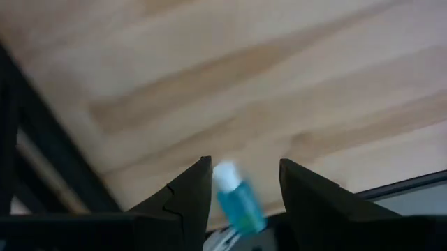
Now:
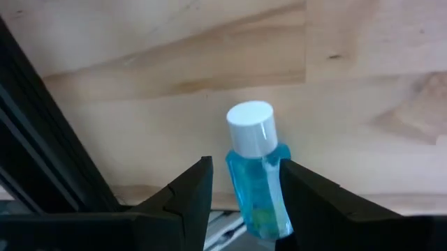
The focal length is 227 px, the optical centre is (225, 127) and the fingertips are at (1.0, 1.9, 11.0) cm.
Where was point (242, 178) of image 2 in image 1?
[226, 203]
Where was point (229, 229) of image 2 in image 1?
[227, 238]
